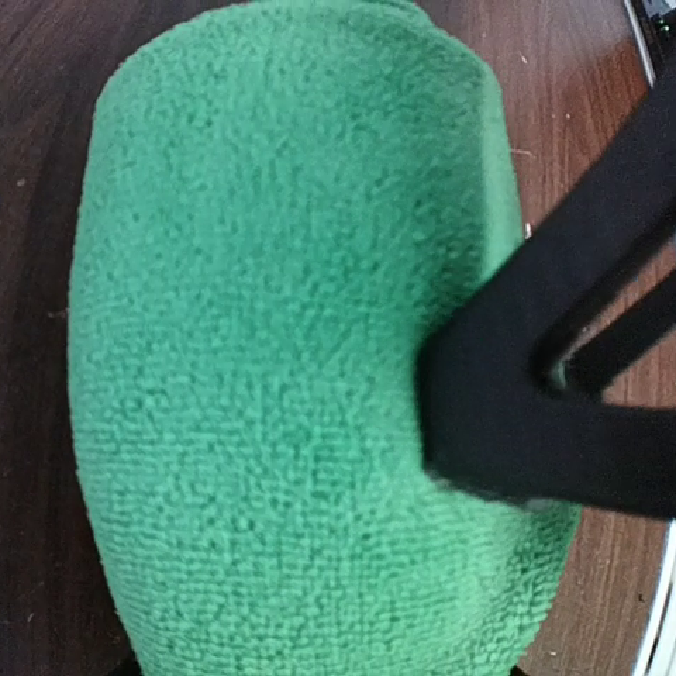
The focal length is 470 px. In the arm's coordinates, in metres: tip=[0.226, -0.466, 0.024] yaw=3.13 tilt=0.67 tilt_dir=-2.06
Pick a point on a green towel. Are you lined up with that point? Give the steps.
Green towel: pixel (302, 183)
Spot straight below the gripper: (295, 578)
Offset right in the image ≈ -0.018 m
Offset up in the image ≈ 0.067 m
Image right, in the arm's axes = (cos(yaw), sin(yaw)) = (cos(3.13), sin(3.13)) = (-1.000, 0.012)
Image up, in the arm's axes = (-sin(yaw), cos(yaw)) = (-0.012, -1.000)
Move = offset right × image right + offset up × image up = -0.018 × (-1.000, 0.012) + 0.067 × (-0.012, -1.000) = (0.017, -0.067) m
Goal = tip + move = (0.226, -0.466) + (0.017, -0.067) = (0.243, -0.533) m
Length of the move = √(0.017² + (-0.067)²) = 0.069 m
Lined up (within 0.02 m)? 0.069 ≥ 0.02, so no
